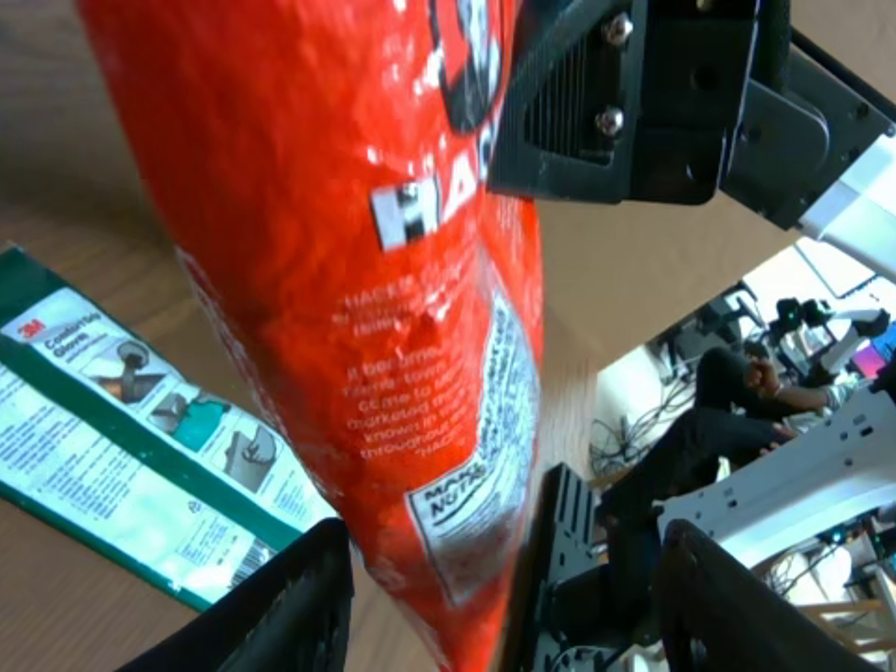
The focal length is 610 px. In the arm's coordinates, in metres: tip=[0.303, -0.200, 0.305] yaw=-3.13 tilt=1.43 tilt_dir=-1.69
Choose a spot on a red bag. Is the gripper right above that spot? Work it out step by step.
Red bag: pixel (310, 105)
Spot straight below the gripper: (477, 560)
Offset right in the picture ≈ -0.059 m
Offset up in the picture ≈ 0.000 m
Picture right, in the arm's axes = (cos(yaw), sin(yaw)) = (cos(-3.13), sin(-3.13)) = (-1.000, -0.012)
Picture up, in the arm's axes = (-sin(yaw), cos(yaw)) = (0.012, -1.000)
Move = offset right × picture right + offset up × picture up = -0.059 × (-1.000, -0.012) + 0.000 × (0.012, -1.000) = (0.059, 0.001) m
Target = tip + move = (0.303, -0.200) + (0.059, 0.001) = (0.362, -0.199) m
Length of the move = √(0.059² + 0.001²) = 0.059 m
Lined up (within 0.02 m)? 0.059 ≥ 0.02, so no
